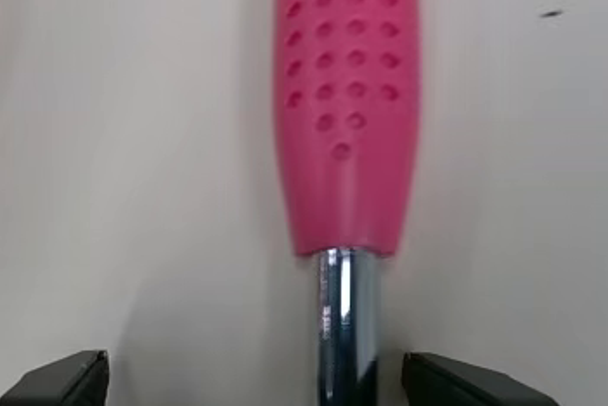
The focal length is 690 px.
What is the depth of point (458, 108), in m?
0.105
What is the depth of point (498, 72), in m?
0.105
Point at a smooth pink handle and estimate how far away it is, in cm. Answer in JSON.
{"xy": [349, 28], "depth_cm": 9.8}
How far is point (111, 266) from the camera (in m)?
0.113
